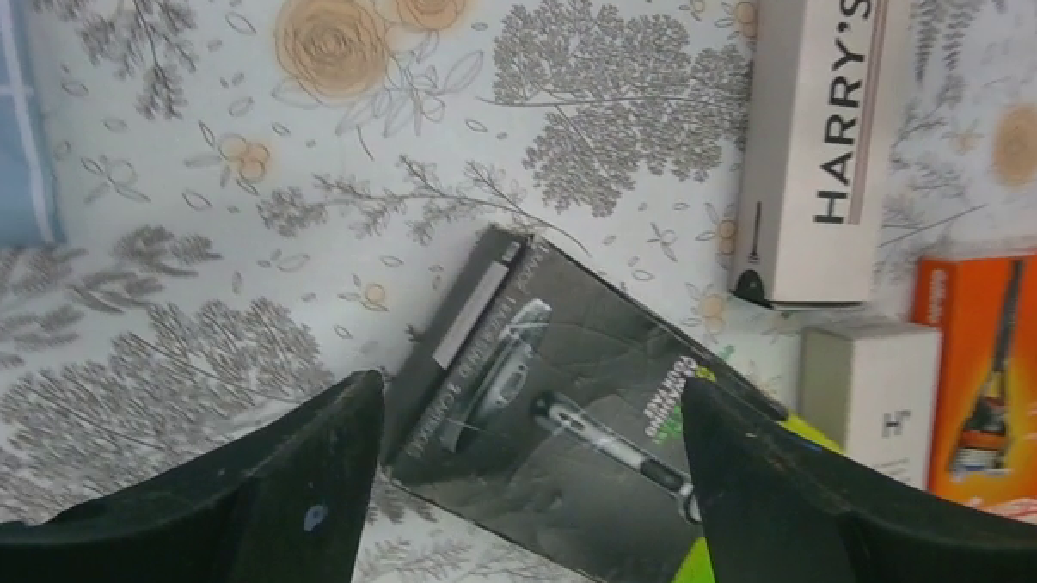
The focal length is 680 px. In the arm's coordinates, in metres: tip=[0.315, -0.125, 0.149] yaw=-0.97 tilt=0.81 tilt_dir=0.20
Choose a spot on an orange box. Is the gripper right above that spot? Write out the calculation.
Orange box: at (1003, 312)
Going straight down, the gripper lands at: (411, 309)
Offset right in the picture ≈ 0.311 m
Offset up in the picture ≈ -0.013 m
Picture right, in the arm's axes = (cos(yaw), sin(yaw)) = (cos(-0.97), sin(-0.97)) = (0.565, -0.825)
Picture up, in the arm's axes = (-sin(yaw), cos(yaw)) = (0.825, 0.565)
Move = offset right × picture right + offset up × picture up = 0.311 × (0.565, -0.825) + (-0.013) × (0.825, 0.565) = (0.165, -0.264) m
New position = tip + move = (0.315, -0.125) + (0.165, -0.264) = (0.480, -0.389) m
Length of the move = √(0.165² + (-0.264)²) = 0.311 m
Lined up (within 0.02 m)? 0.311 ≥ 0.02, so no
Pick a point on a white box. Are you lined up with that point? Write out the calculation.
White box: at (831, 79)
Going straight down, the gripper lands at: (411, 309)
Offset right in the picture ≈ 0.168 m
Offset up in the picture ≈ 0.093 m
Picture right, in the arm's axes = (cos(yaw), sin(yaw)) = (cos(-0.97), sin(-0.97)) = (0.565, -0.825)
Picture up, in the arm's axes = (-sin(yaw), cos(yaw)) = (0.825, 0.565)
Move = offset right × picture right + offset up × picture up = 0.168 × (0.565, -0.825) + 0.093 × (0.825, 0.565) = (0.172, -0.086) m
New position = tip + move = (0.315, -0.125) + (0.172, -0.086) = (0.487, -0.211) m
Length of the move = √(0.172² + (-0.086)²) = 0.192 m
Lined up (within 0.02 m)? 0.192 ≥ 0.02, so no
